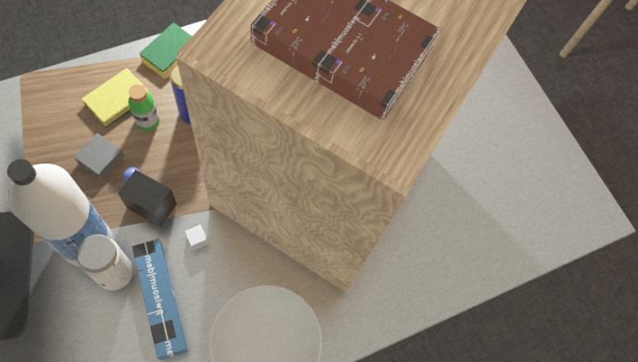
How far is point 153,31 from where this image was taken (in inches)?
79.81

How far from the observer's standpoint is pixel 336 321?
100.5cm

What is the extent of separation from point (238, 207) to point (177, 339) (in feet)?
0.762

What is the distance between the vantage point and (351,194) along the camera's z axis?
26.60 inches

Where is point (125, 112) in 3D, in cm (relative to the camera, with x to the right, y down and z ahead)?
(-36.8, -13.1, 111.2)

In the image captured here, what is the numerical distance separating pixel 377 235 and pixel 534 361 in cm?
121.0

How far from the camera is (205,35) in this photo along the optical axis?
65.8cm

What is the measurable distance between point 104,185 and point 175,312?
28.1 cm

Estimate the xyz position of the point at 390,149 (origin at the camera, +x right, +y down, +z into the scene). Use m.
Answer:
(0.076, -0.033, 0.623)

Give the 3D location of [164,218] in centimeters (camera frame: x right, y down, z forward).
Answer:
(-27.3, 6.6, 103.3)

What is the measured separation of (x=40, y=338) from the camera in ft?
3.117

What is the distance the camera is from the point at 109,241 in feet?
2.920

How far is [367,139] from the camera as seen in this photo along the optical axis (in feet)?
2.053

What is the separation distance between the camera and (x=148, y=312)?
94.7 cm

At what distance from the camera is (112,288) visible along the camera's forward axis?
0.972 m

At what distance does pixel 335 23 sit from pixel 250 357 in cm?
57.8
